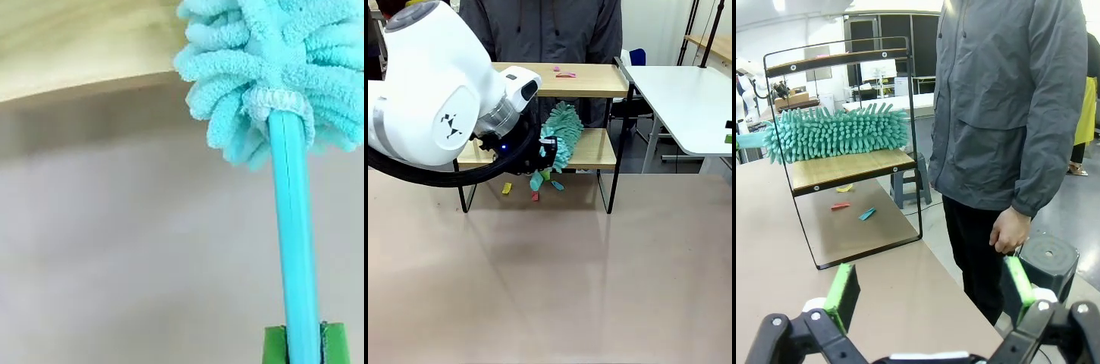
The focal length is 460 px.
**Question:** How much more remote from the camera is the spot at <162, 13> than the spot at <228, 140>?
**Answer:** approx. 0.062 meters

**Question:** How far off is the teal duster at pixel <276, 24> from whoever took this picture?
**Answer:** approx. 0.130 meters

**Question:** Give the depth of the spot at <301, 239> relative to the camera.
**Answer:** approx. 0.123 meters

